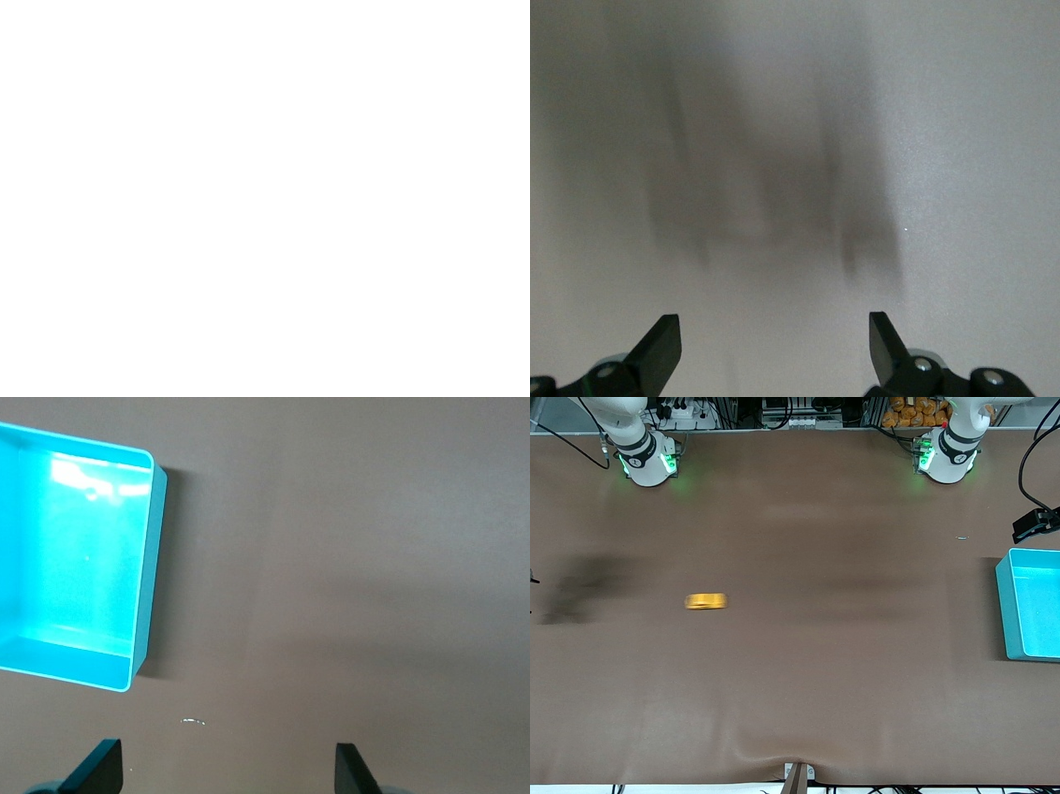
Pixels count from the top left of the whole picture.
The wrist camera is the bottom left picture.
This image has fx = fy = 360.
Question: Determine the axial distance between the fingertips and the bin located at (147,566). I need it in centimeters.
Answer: 36.4 centimeters

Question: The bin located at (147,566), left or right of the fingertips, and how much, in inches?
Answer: 5.5 inches left

